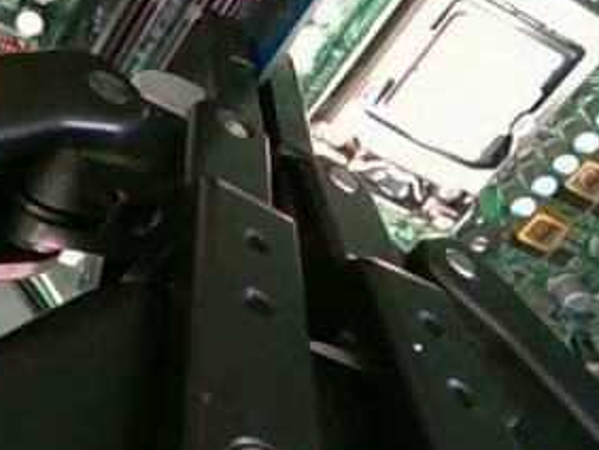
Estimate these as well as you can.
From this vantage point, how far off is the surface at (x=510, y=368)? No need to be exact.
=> 5 inches
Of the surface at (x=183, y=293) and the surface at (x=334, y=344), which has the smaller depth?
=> the surface at (x=183, y=293)
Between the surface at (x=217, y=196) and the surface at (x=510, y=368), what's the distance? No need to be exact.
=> 2 inches
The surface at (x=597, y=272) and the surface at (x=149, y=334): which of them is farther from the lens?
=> the surface at (x=597, y=272)
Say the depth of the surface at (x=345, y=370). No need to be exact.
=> 4 inches
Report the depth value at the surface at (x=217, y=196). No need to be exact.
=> 4 inches
